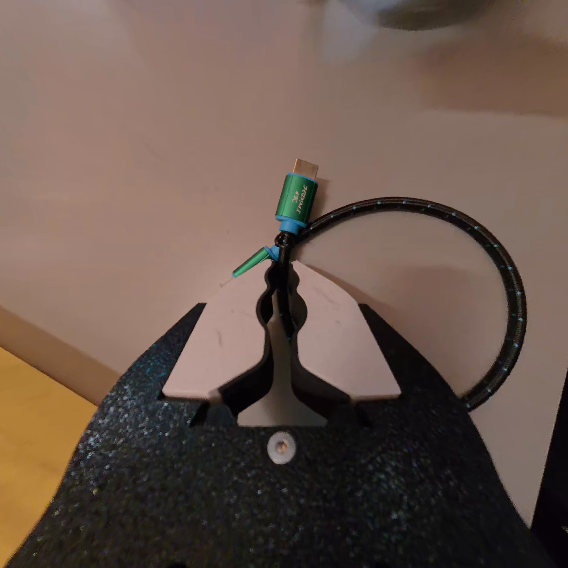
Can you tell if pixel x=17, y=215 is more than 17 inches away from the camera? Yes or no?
no
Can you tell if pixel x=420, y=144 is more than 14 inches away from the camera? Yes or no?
no
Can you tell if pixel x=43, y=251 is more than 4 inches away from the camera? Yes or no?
yes
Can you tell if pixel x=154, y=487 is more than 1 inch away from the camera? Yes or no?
yes
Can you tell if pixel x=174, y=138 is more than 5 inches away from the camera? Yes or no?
yes
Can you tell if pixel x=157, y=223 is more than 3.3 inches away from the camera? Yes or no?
yes
